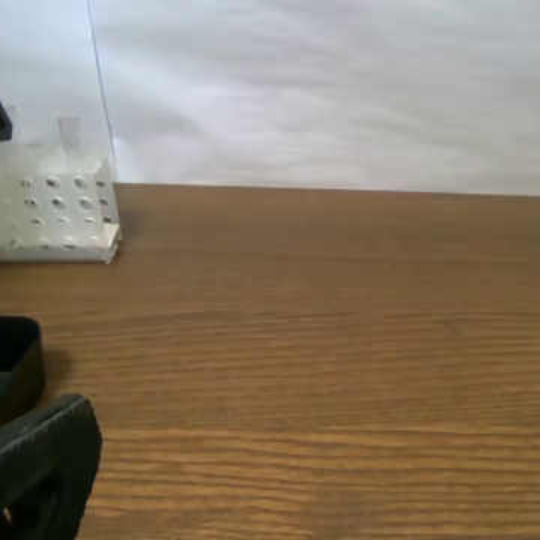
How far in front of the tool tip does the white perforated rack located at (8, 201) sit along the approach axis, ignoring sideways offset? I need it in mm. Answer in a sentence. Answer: Along the tool axis, the white perforated rack located at (8, 201) sits beyond the tool tip by 289 mm.
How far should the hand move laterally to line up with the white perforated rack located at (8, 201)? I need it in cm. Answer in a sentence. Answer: Seen from the wrist camera, the white perforated rack located at (8, 201) is offset from the fingertips by 30 cm left.
